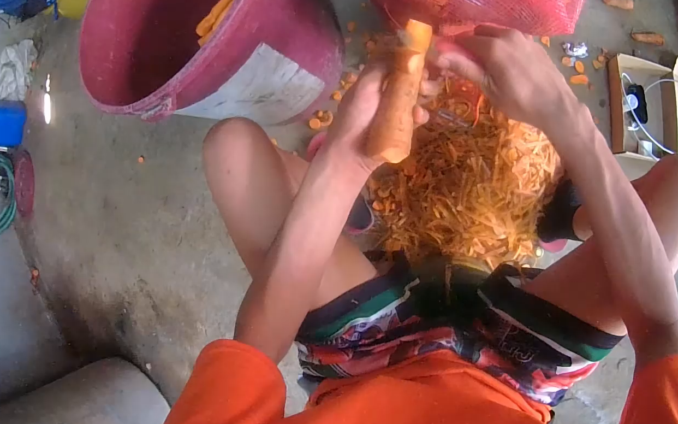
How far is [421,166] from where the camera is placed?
2.541ft

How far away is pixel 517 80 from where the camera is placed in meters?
0.264

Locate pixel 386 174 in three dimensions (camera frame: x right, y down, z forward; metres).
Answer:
(0.118, -0.091, 0.824)

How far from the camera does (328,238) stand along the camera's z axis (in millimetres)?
358

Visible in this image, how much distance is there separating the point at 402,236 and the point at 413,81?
1.886 feet

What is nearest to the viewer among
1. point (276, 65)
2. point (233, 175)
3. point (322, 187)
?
point (322, 187)

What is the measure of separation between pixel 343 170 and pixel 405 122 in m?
0.078

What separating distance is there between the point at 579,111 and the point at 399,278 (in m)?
0.332

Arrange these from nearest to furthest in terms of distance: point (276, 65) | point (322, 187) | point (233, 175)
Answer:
point (322, 187), point (233, 175), point (276, 65)

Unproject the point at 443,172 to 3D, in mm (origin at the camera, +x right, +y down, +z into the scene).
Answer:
(237, -90, 744)

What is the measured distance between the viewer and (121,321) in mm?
1195

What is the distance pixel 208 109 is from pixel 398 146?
15.65 inches

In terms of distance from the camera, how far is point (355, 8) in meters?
0.921

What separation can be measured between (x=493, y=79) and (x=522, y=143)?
0.411 m

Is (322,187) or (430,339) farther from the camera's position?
(430,339)

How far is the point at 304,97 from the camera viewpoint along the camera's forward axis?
0.737 m

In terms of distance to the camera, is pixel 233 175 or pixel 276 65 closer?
pixel 233 175

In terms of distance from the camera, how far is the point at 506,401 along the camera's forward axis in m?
0.329

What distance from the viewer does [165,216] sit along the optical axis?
1056 millimetres

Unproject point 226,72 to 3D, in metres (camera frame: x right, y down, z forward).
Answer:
(-0.168, -0.204, 0.449)

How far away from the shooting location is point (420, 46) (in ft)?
0.940

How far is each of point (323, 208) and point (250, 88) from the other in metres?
0.321
